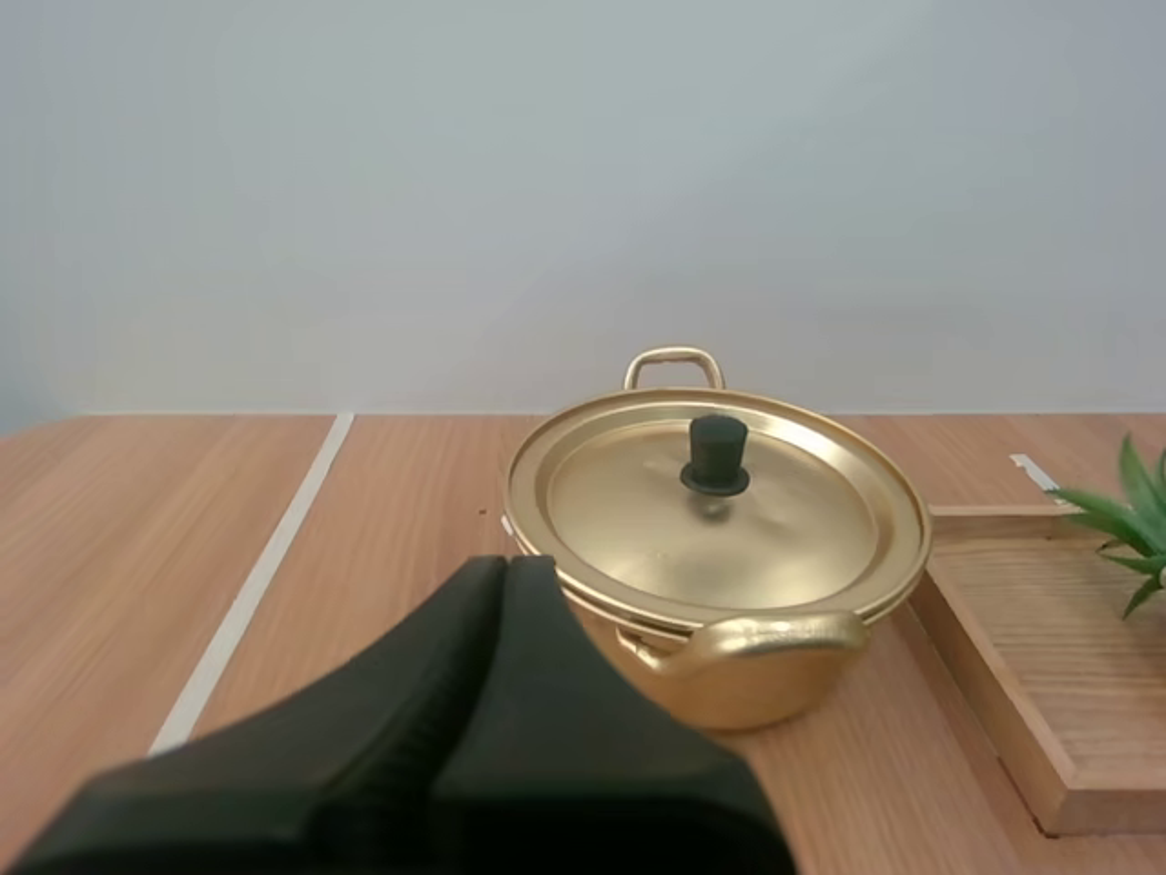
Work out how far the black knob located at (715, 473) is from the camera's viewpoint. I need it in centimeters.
28.3 cm.

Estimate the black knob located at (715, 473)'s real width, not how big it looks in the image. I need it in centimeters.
2.0 cm.

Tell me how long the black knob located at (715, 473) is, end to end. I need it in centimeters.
3.2 cm.

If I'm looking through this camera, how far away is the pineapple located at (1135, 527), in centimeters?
31.2 cm.

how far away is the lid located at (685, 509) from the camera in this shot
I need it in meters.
0.278 m.

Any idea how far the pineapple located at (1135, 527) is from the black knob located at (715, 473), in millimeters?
197 mm.

